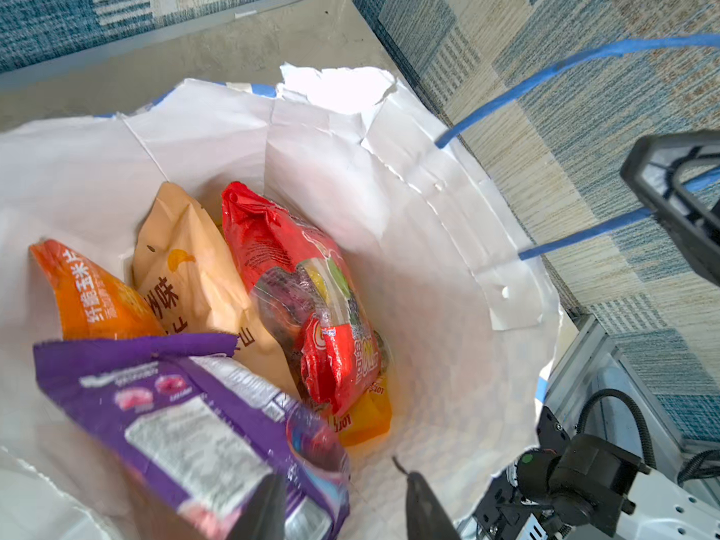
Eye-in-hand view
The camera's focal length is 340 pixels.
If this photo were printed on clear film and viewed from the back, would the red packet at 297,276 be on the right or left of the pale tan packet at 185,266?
Left
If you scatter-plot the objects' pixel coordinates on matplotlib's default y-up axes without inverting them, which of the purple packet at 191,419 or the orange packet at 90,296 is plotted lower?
The orange packet
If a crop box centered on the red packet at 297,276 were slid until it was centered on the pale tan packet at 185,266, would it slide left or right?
Left
